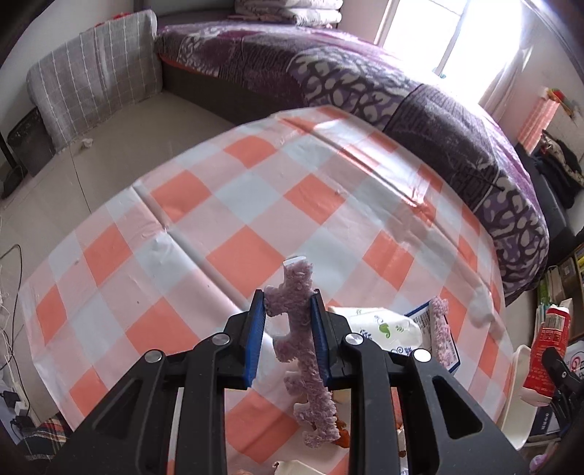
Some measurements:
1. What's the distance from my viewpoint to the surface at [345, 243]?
0.238 metres
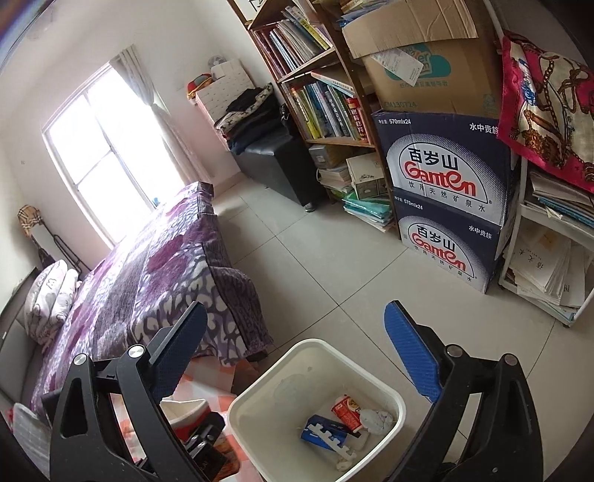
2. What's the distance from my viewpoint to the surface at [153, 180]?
2.081 metres
